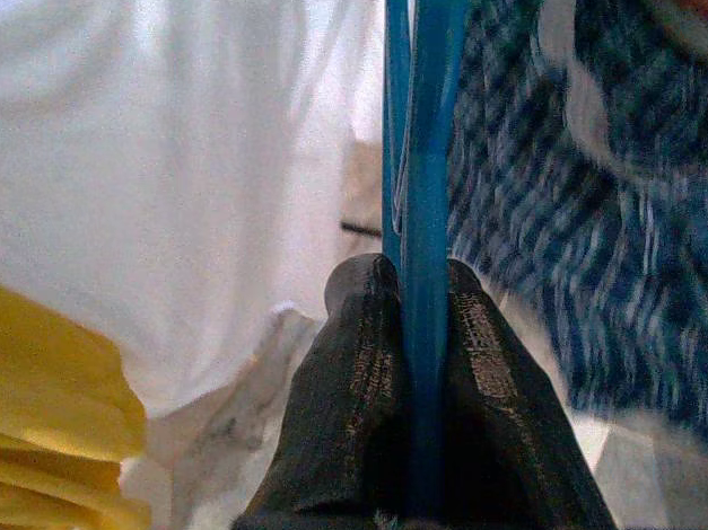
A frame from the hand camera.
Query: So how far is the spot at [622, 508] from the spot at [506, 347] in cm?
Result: 89.0 centimeters
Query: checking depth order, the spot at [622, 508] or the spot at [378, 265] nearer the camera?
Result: the spot at [378, 265]
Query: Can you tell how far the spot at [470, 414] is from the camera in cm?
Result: 5.9 centimeters
